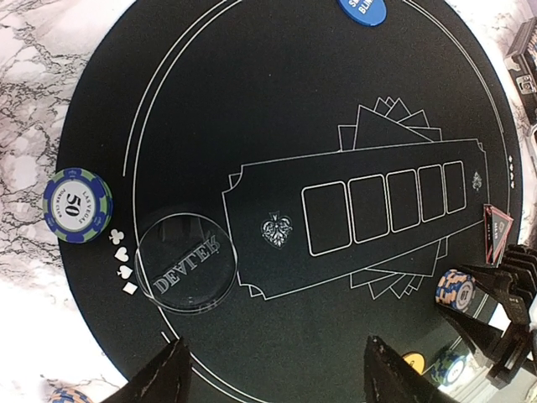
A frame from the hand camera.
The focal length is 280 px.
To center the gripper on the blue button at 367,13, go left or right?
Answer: right
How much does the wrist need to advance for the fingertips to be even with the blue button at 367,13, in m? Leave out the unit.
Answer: 0.173
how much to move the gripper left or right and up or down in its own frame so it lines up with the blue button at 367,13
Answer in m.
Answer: 0.076 right, 0.154 up
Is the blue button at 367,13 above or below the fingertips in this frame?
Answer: above
